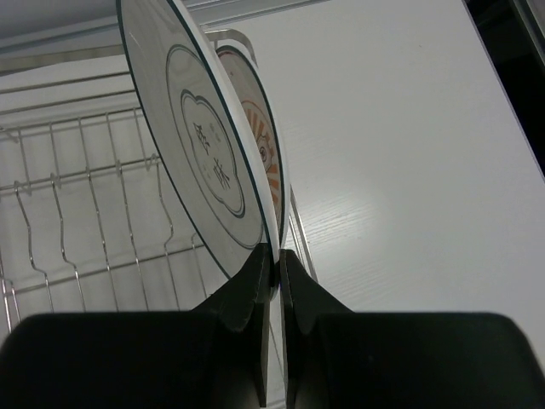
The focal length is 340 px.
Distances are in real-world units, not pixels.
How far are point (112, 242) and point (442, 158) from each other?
0.437m

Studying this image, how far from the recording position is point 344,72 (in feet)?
1.509

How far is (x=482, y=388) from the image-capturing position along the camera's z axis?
29mm

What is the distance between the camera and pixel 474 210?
1.503 feet

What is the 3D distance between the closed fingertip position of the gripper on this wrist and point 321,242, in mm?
272

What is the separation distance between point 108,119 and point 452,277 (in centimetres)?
47.4

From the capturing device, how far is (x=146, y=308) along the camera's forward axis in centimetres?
36.8

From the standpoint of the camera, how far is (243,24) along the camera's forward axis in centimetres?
44.6

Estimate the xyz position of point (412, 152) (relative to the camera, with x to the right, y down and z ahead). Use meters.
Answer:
(0.183, -0.077, 0.457)

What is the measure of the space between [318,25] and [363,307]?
15.14 inches

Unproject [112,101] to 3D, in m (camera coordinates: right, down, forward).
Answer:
(-0.200, -0.128, 0.400)

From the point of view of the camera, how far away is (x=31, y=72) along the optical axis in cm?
38.9

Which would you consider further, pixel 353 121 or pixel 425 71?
pixel 425 71

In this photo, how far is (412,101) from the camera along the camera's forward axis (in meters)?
0.470

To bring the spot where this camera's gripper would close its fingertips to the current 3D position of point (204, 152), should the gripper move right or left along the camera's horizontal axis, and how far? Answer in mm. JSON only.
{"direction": "left", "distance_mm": 36}

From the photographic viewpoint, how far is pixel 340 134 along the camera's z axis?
443 millimetres

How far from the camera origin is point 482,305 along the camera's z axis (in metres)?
0.436

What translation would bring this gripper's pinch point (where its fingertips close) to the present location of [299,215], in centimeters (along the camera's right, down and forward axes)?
(2.8, -1.4, 26.6)

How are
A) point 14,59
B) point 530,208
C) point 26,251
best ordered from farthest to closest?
point 530,208 → point 14,59 → point 26,251

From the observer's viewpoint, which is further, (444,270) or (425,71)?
(425,71)

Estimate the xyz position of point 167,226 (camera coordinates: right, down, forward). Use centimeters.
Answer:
(-12.9, 2.0, 38.7)

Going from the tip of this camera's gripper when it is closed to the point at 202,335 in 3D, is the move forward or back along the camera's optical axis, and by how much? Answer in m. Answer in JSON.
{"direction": "back", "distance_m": 0.110}

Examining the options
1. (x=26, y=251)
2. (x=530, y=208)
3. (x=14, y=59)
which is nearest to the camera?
(x=26, y=251)

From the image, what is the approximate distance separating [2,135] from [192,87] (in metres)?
0.352

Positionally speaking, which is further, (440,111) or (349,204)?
(440,111)

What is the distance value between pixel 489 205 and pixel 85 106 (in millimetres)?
540

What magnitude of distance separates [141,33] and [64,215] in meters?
0.284
